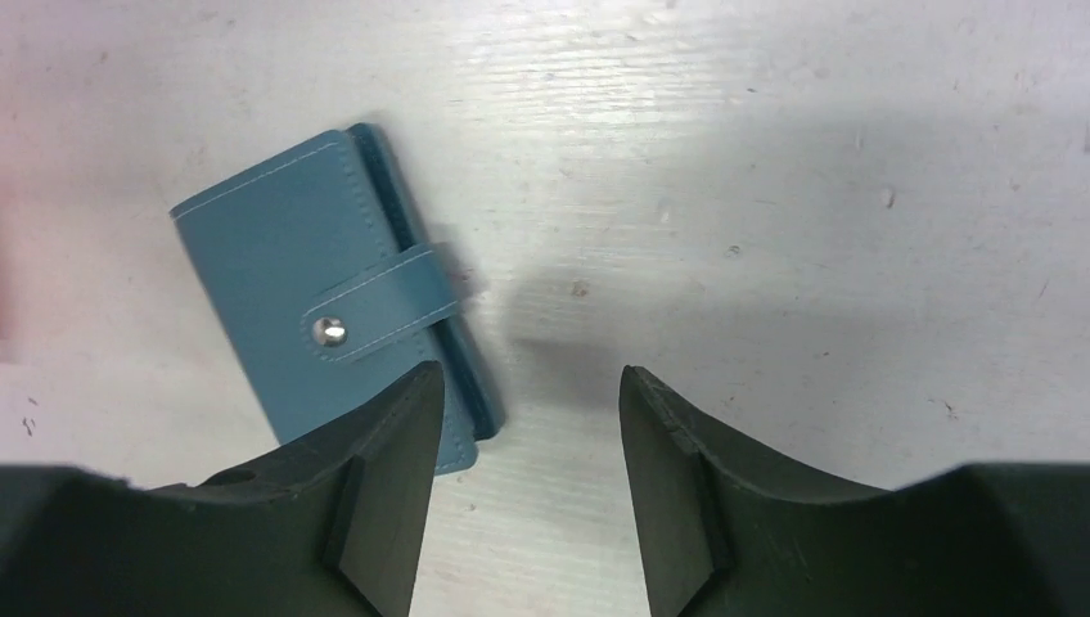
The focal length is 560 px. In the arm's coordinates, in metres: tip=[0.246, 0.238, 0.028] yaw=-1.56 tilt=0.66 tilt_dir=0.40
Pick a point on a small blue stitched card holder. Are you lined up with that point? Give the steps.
Small blue stitched card holder: pixel (311, 256)
Going straight down, the gripper lands at: (551, 348)
Offset right in the image ≈ -0.068 m
Offset up in the image ≈ 0.028 m
Image right, in the arm's axes = (cos(yaw), sin(yaw)) = (cos(-1.56), sin(-1.56)) = (0.011, -1.000)
Image up, in the arm's axes = (-sin(yaw), cos(yaw)) = (1.000, 0.011)
Move = offset right × image right + offset up × image up = -0.068 × (0.011, -1.000) + 0.028 × (1.000, 0.011) = (0.027, 0.068) m
Target = tip + move = (0.246, 0.238) + (0.027, 0.068) = (0.273, 0.306) m
Distance to move = √(0.027² + 0.068²) = 0.073 m
Lined up (within 0.02 m)? 0.073 ≥ 0.02, so no
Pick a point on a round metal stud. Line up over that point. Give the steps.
Round metal stud: pixel (330, 333)
Going straight down, the gripper lands at: (551, 348)
Offset right in the image ≈ -0.060 m
Offset up in the image ≈ 0.006 m
Image right, in the arm's axes = (cos(yaw), sin(yaw)) = (cos(-1.56), sin(-1.56)) = (0.011, -1.000)
Image up, in the arm's axes = (-sin(yaw), cos(yaw)) = (1.000, 0.011)
Move = offset right × image right + offset up × image up = -0.060 × (0.011, -1.000) + 0.006 × (1.000, 0.011) = (0.005, 0.060) m
Target = tip + move = (0.246, 0.238) + (0.005, 0.060) = (0.251, 0.298) m
Distance to move = √(0.005² + 0.060²) = 0.060 m
Lined up before the move (within 0.02 m)? 0.060 ≥ 0.02, so no
